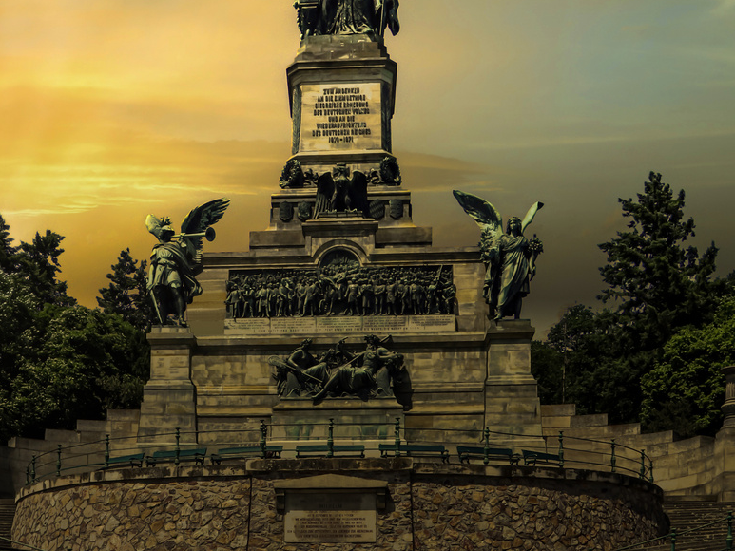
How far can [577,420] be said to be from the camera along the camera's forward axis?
154 feet

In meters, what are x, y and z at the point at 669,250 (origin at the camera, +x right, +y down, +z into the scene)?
(13.67, -1.17, 67.62)

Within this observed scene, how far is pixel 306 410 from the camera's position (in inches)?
1570

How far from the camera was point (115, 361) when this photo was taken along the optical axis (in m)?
65.8

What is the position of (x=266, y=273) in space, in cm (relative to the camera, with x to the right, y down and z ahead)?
(-340, -8, 4958)

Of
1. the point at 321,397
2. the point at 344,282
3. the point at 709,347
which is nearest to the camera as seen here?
the point at 321,397

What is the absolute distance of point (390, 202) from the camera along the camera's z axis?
174 feet

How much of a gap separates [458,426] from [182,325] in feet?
31.7

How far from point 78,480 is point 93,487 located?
1.64 feet

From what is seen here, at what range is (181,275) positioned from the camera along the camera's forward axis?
48436 mm

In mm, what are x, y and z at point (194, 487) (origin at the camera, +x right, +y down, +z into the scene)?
(-3942, 4826, 33652)

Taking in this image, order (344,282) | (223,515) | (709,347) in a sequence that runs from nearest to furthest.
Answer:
(223,515), (344,282), (709,347)

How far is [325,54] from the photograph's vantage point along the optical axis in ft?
183

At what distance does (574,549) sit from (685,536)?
3.79m

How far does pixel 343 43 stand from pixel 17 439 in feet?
64.9

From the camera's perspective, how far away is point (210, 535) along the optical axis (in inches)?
1304

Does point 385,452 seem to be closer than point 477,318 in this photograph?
Yes

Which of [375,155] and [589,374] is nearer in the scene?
[375,155]

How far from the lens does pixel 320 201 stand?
5161cm

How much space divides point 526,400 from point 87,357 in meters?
22.8

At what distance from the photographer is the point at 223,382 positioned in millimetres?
47642

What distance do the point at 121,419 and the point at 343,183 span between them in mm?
11212

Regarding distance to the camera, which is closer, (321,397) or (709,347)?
(321,397)
